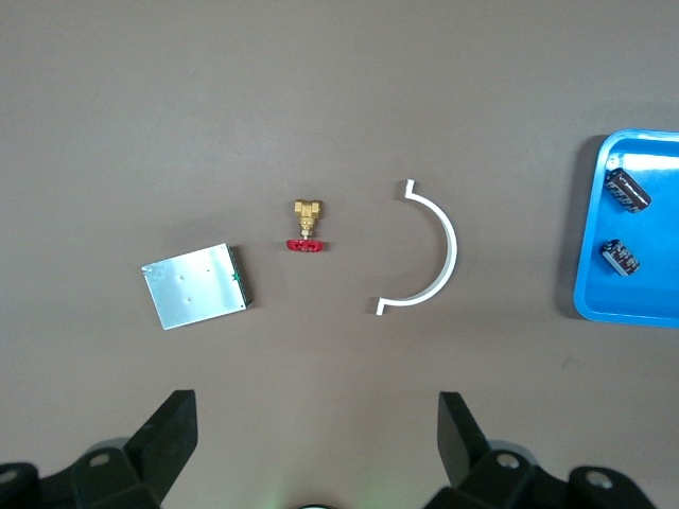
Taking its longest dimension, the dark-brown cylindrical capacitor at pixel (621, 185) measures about 7 cm.
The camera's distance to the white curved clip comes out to 57 cm.
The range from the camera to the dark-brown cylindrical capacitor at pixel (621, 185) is 55 cm.
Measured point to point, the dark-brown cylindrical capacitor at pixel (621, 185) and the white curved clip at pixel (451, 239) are 24 cm apart.
